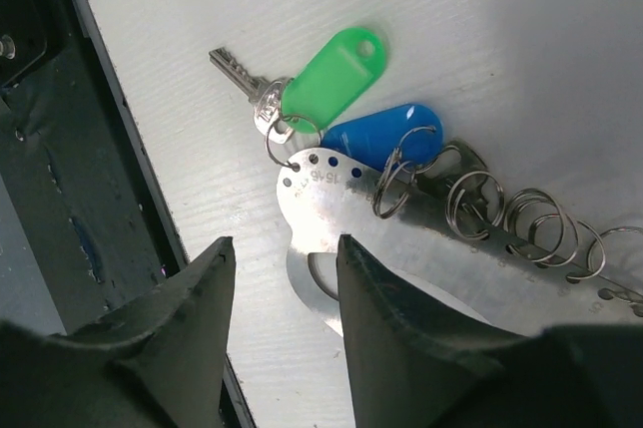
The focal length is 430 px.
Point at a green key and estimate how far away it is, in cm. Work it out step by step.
Location: (345, 67)
Endpoints: (298, 114), (376, 36)
Size in the image = √((376 - 298)² + (114 - 36)²) = 110 px
Real size ≈ 4.2 cm
Depth = focal length × real size / size in the image = 430 × 4.2 / 110 = 16.4 cm
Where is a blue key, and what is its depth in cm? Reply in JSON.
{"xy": [363, 139], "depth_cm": 16.5}
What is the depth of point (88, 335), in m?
0.065
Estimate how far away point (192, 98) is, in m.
0.205
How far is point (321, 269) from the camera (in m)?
0.195
